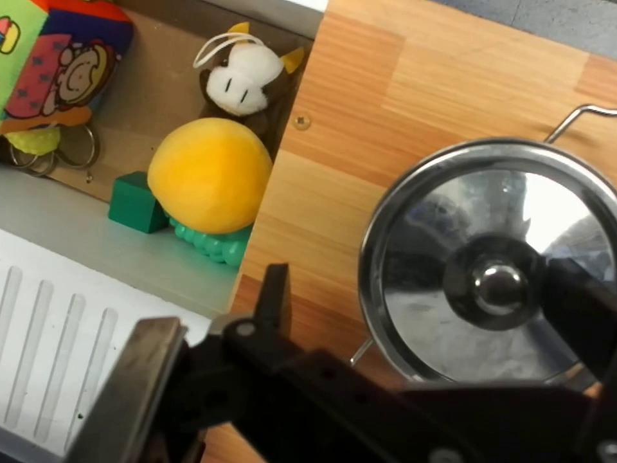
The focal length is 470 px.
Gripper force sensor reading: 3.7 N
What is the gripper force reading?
3.7 N
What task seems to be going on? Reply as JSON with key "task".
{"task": "unclear, possibly manipulating the pot or its lid"}
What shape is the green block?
Roughly a cube
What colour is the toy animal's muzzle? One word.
White
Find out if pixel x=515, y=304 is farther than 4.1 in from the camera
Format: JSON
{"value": true}
